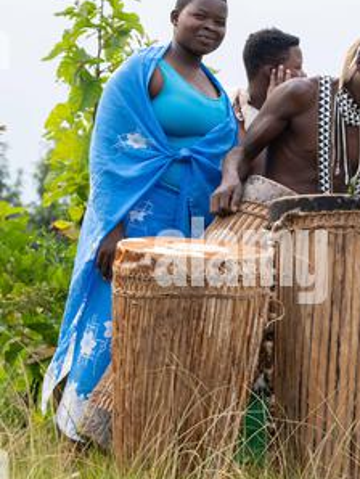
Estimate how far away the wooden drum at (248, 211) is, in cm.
853.1
